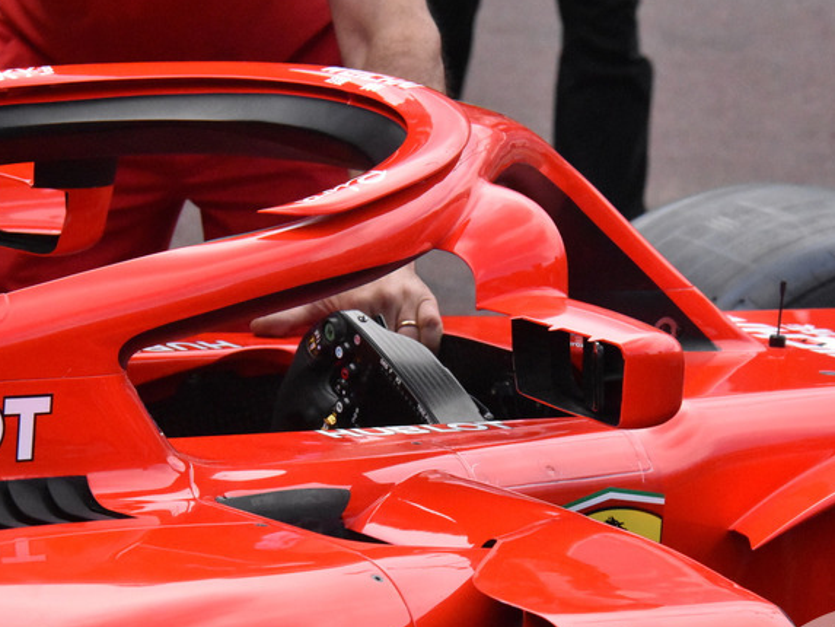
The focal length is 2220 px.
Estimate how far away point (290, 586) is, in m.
1.83
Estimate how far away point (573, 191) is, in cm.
240.4
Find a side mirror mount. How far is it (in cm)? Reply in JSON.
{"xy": [16, 204], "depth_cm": 246.7}
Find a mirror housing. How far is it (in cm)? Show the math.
Pixel: (599, 366)
Edge pixels: (512, 343), (682, 390)
Span in the image = √((682 − 512)² + (390 − 343)²) = 176 px
Physical span ≈ 16.3 cm
Depth = focal length × physical span ÷ span in the image = 2220 × 16.3 ÷ 176 = 205.6 cm
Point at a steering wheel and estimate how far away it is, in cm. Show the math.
Pixel: (366, 381)
Edge pixels: (286, 374), (469, 395)
Span in the image = √((469 − 286)² + (395 − 374)²) = 184 px
Physical span ≈ 19.4 cm
Depth = focal length × physical span ÷ span in the image = 2220 × 19.4 ÷ 184 = 234.1 cm
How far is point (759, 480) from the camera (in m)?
2.27
